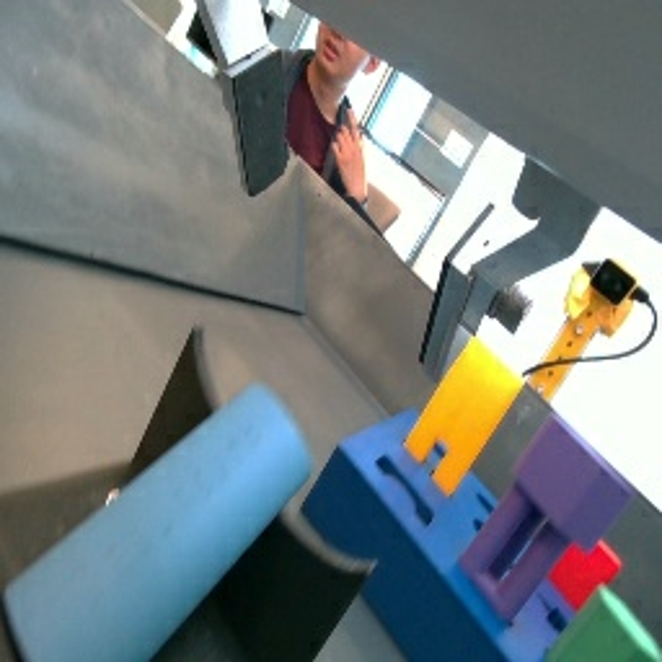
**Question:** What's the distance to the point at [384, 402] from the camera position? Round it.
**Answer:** 60 centimetres

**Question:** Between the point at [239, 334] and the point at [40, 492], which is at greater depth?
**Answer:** The point at [239, 334]

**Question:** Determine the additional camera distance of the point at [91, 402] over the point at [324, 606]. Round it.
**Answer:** 7 centimetres

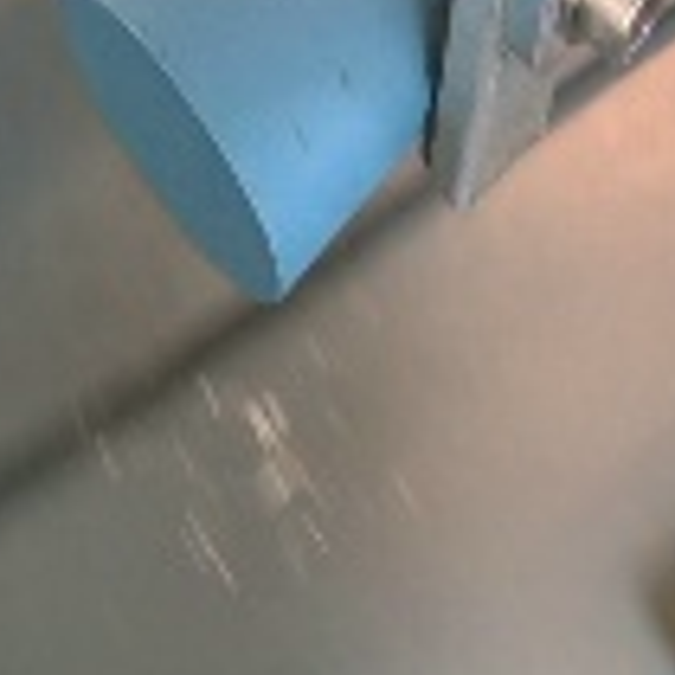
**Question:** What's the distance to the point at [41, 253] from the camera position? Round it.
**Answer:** 28 centimetres

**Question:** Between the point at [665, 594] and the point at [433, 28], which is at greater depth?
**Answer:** The point at [665, 594]

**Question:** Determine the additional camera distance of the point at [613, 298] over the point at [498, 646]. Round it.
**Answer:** 5 centimetres

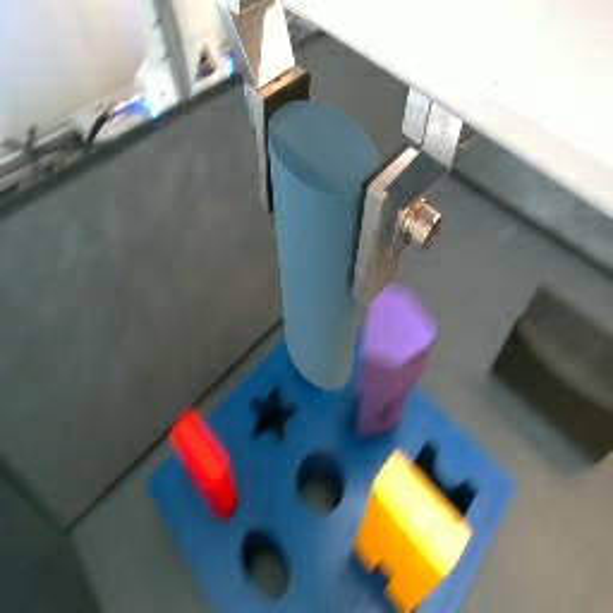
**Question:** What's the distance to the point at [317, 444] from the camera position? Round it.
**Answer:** 34 centimetres

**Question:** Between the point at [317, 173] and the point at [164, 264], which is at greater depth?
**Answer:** The point at [164, 264]

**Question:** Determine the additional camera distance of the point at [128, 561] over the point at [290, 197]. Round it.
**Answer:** 21 centimetres

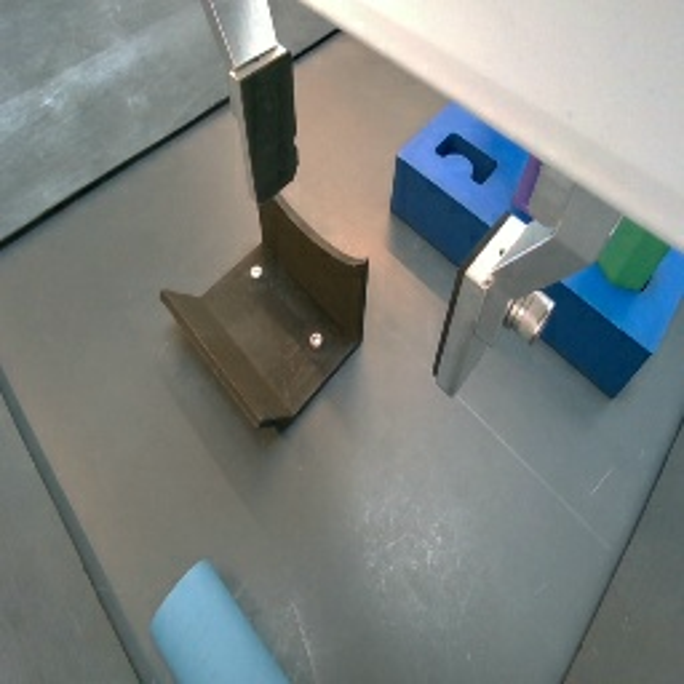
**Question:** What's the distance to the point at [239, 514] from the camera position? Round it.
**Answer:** 28 centimetres

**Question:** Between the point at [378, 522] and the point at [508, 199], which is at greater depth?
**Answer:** The point at [508, 199]

